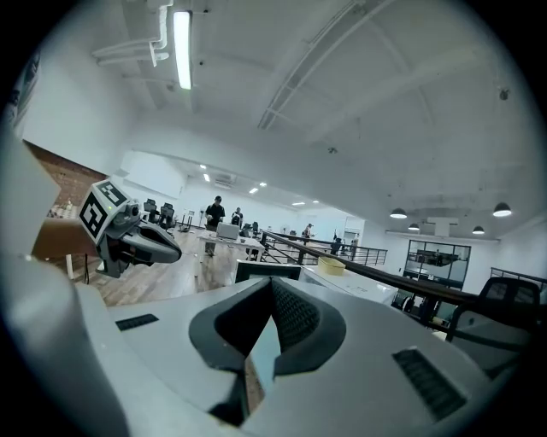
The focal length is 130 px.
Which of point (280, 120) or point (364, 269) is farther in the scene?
point (280, 120)

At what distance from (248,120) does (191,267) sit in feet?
11.439

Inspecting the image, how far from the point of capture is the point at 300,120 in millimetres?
2331

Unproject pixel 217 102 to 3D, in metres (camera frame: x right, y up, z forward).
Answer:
(-1.177, 2.363, 2.053)

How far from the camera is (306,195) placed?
3.362m

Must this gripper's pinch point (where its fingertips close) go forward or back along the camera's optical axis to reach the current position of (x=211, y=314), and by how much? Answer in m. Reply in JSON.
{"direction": "back", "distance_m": 0.056}

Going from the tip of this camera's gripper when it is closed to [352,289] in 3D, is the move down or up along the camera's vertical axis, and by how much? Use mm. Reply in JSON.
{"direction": "down", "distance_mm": 246}

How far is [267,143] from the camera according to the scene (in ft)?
9.408

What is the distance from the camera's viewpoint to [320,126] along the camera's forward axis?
91.96 inches

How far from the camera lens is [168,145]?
6.988 feet

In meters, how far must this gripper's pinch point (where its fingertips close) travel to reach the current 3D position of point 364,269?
1.096

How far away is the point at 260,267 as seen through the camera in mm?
602

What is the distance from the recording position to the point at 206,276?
2.175 metres

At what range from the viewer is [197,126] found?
2.291 meters

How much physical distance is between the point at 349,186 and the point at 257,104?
337.2 centimetres

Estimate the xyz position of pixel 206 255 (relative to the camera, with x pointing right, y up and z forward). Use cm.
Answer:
(-183.1, -108.7, 318.8)

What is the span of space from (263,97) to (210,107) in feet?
4.139

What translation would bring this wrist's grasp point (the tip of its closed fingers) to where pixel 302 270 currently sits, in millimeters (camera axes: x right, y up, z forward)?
(163, -249, 568)

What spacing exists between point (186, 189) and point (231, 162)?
3099 millimetres

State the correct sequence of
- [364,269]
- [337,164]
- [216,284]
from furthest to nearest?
[337,164] → [216,284] → [364,269]

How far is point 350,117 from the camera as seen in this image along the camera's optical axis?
184.9 centimetres

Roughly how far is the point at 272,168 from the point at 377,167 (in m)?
2.865

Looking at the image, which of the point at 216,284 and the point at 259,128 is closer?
the point at 216,284

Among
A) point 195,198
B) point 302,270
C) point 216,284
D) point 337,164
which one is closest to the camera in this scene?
point 302,270

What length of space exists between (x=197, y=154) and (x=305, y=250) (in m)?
2.827

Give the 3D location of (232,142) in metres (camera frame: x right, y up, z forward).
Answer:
(-0.927, 1.668, 2.617)
